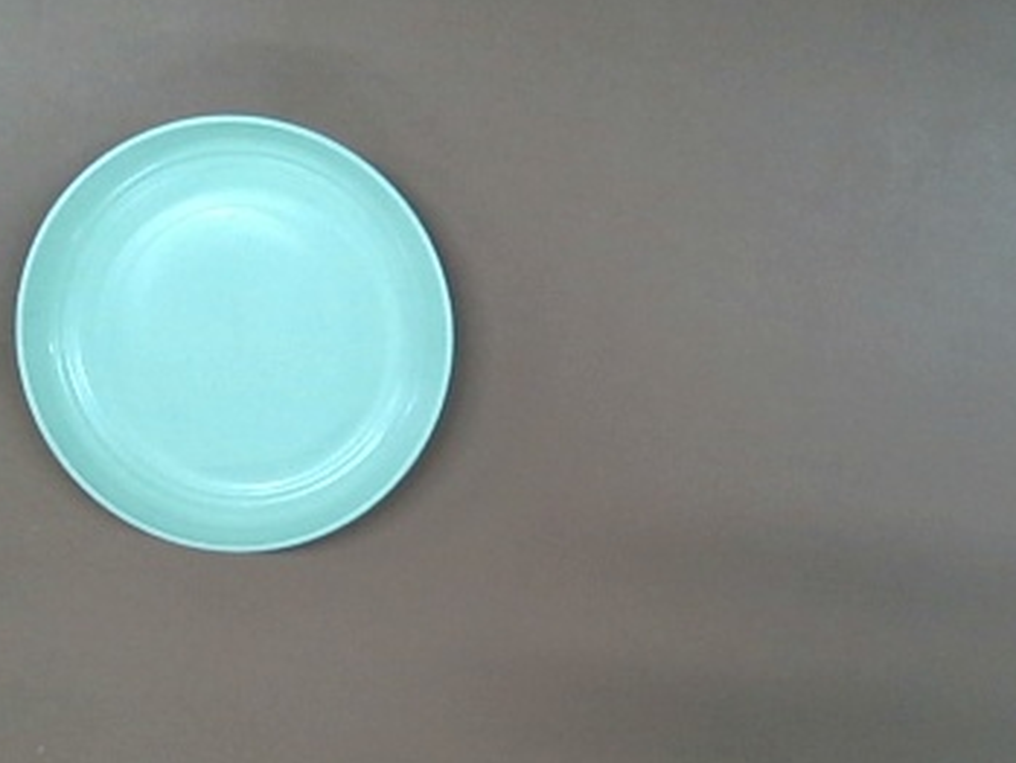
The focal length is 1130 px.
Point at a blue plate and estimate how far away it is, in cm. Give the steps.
Pixel: (234, 298)
Edges: (18, 333), (452, 333)
Size in pixels = 452 − 18 = 434 px
True size ≈ 19.8 cm
Depth = focal length × true size ÷ size in pixels = 1130 × 19.8 ÷ 434 = 51.6 cm
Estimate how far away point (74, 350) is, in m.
0.531
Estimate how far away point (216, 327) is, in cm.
53.2
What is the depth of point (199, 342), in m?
0.533
